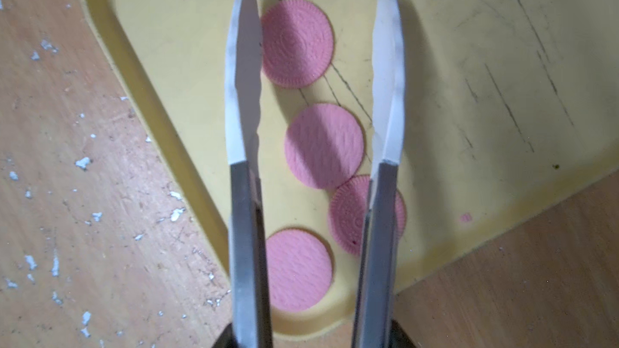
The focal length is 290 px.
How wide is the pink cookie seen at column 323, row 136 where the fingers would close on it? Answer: about 0.043 meters
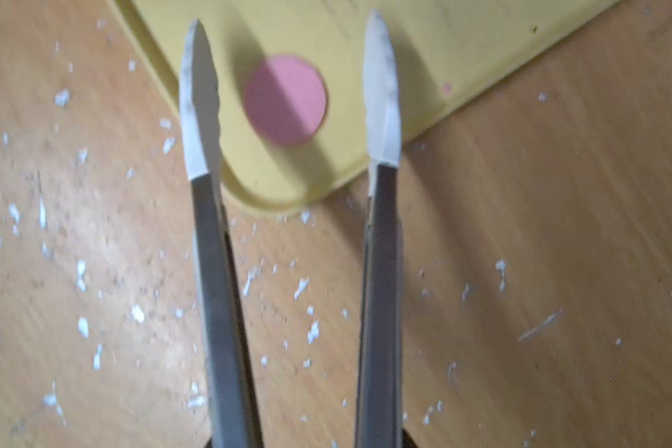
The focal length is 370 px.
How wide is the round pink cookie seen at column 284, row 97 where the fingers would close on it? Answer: about 0.043 meters
